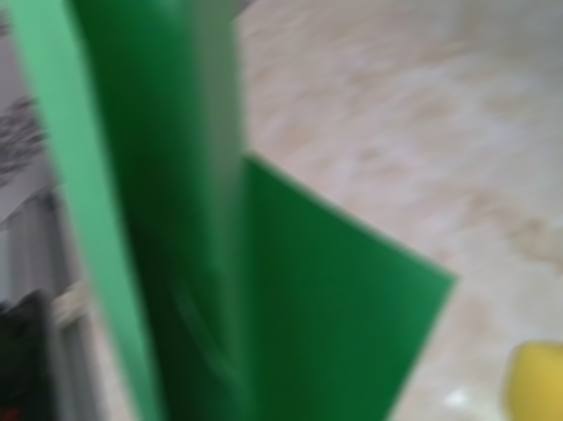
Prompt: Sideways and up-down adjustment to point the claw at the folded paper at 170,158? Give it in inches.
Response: left 0.3 inches and up 1.3 inches

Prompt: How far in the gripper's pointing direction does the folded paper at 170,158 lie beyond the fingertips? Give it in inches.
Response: 0.3 inches

